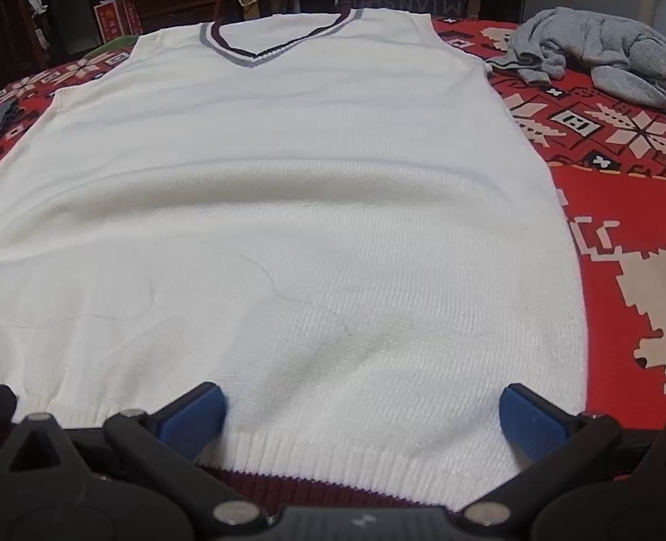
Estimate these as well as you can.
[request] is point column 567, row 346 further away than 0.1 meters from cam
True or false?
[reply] True.
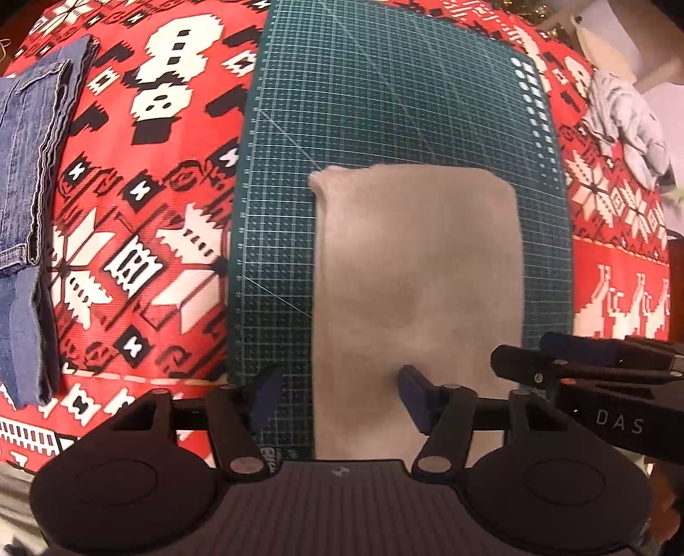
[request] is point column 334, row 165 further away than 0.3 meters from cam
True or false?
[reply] False.
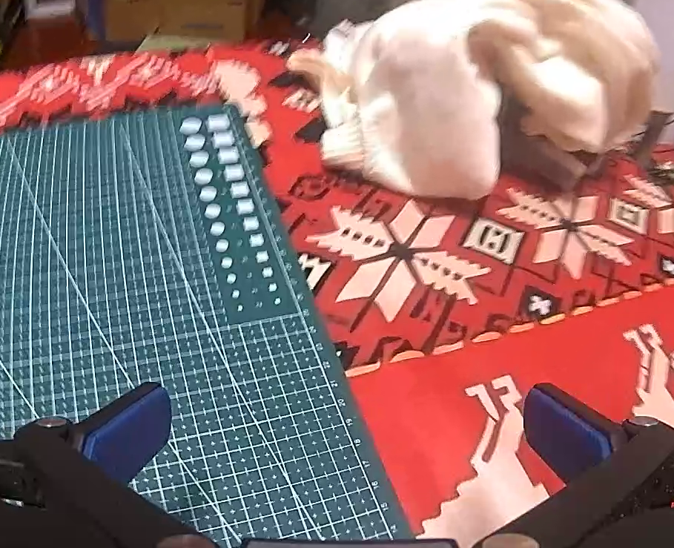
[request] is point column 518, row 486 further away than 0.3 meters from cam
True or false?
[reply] False.
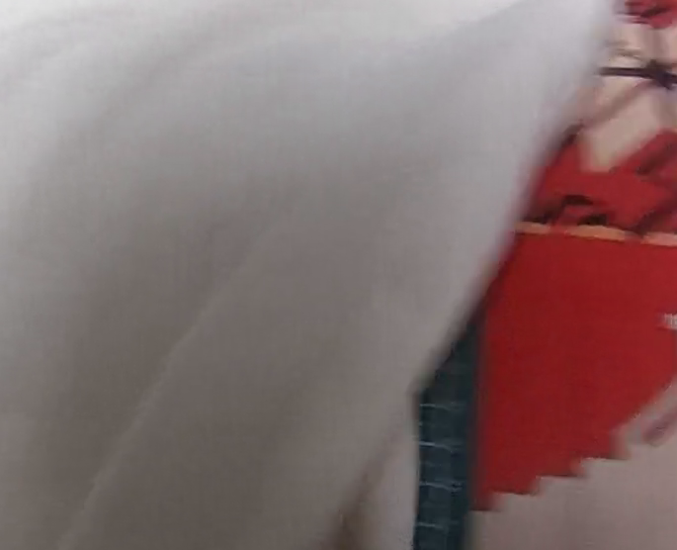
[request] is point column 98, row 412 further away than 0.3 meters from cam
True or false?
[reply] False.
